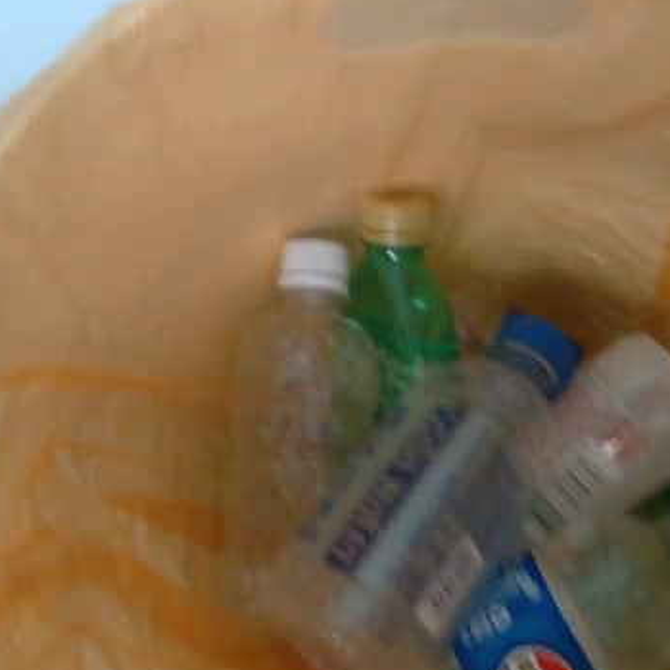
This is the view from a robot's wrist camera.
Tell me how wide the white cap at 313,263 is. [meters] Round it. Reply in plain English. Best guess: 0.03 metres.
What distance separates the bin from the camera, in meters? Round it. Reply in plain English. The bin sits about 0.24 metres away.
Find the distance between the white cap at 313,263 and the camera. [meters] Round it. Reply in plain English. 0.33 metres.
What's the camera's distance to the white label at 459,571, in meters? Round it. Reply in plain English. Depth: 0.26 metres.
